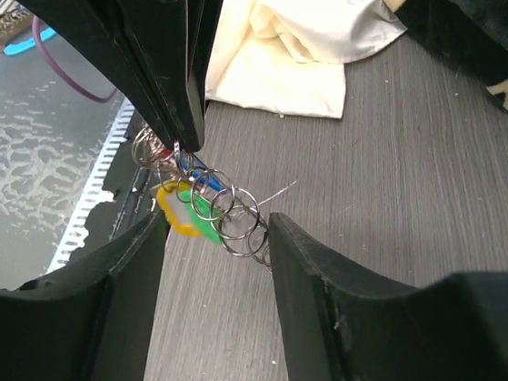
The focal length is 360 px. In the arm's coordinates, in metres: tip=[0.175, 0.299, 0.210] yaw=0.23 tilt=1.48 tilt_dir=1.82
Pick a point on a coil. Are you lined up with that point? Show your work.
Coil: pixel (209, 185)
Going straight down, the gripper lands at: (265, 325)
Error right in the image: about -0.005 m
Error up in the image: about 0.020 m
Image right, in the arm's axes = (cos(yaw), sin(yaw)) = (cos(0.23), sin(0.23)) = (0.974, 0.228)
Image up, in the arm's axes = (-sin(yaw), cos(yaw)) = (-0.228, 0.974)
Move = error right * image right + error up * image up = -0.005 * (0.974, 0.228) + 0.020 * (-0.228, 0.974) = (-0.009, 0.018) m
Target = tip + move = (0.175, 0.299) + (-0.009, 0.018) = (0.166, 0.317) m
Distance to move = sqrt((-0.009)^2 + 0.018^2) = 0.02012 m
Lined up (within 0.02 m)? 0.02012 >= 0.02, so no
